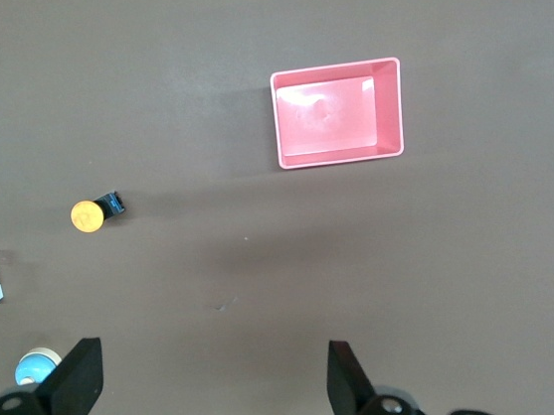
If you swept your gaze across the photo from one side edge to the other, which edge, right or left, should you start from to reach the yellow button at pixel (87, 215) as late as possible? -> right
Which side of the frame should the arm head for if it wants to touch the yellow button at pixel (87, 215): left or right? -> left
